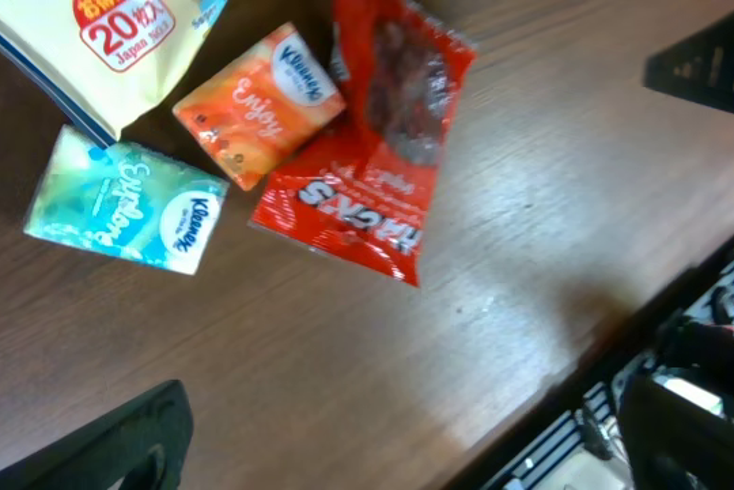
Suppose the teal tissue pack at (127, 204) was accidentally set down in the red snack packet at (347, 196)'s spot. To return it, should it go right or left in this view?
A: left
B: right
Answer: A
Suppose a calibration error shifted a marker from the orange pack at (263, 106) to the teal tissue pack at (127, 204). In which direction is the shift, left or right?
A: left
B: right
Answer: A
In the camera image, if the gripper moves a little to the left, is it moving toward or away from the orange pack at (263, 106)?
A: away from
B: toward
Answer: B
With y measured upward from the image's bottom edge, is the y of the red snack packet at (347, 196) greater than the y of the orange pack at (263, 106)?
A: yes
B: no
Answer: B
